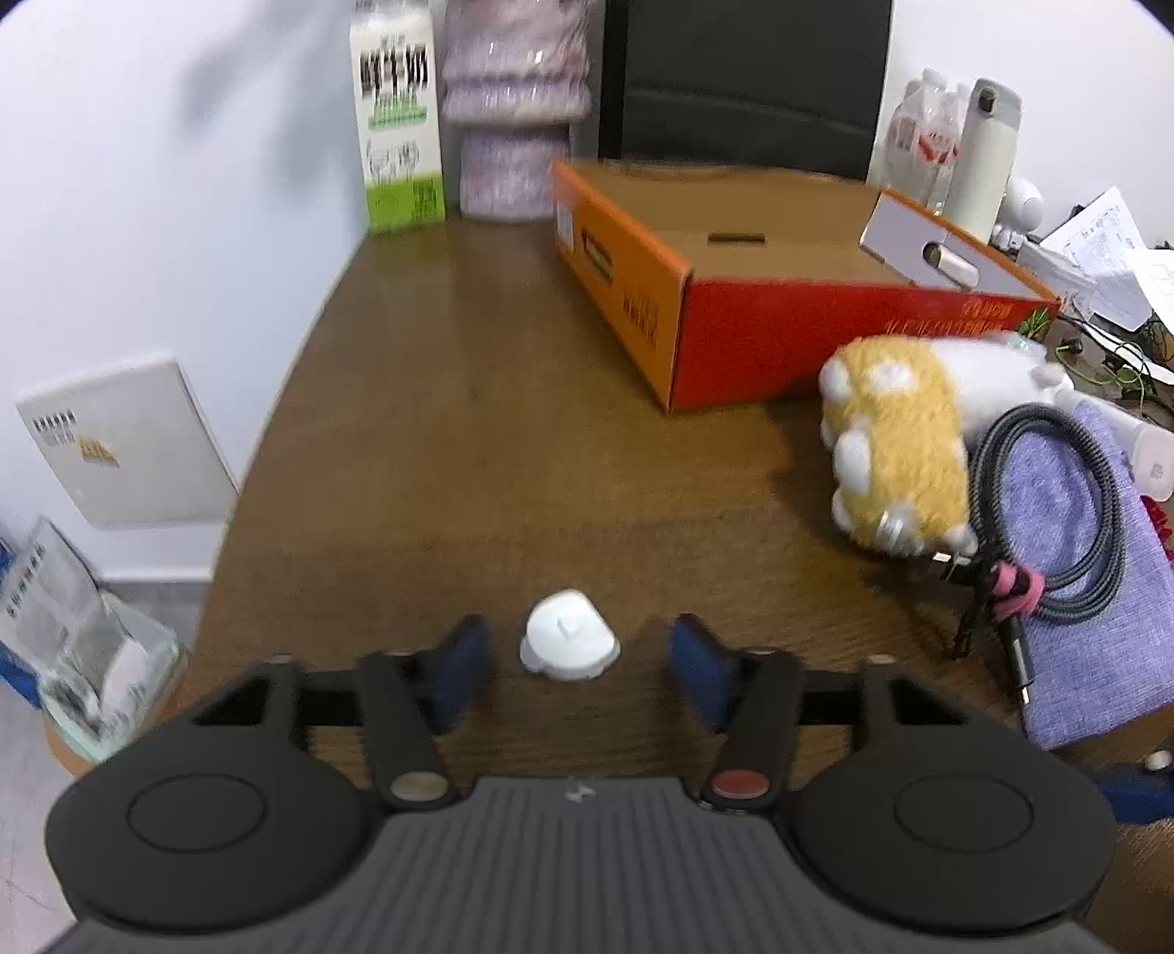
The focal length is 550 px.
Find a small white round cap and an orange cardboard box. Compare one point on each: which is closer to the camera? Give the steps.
Small white round cap: at (569, 646), depth ≈ 15.4 cm
Orange cardboard box: at (771, 293), depth ≈ 21.0 cm
Compare the depths: 15.4 < 21.0
Closer to the camera: small white round cap
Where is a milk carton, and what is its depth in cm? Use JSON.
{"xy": [396, 110], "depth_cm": 36.6}
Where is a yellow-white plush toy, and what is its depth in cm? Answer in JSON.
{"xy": [902, 439], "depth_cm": 16.7}
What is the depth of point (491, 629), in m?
0.173
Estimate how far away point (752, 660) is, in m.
0.101
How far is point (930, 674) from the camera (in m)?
0.157
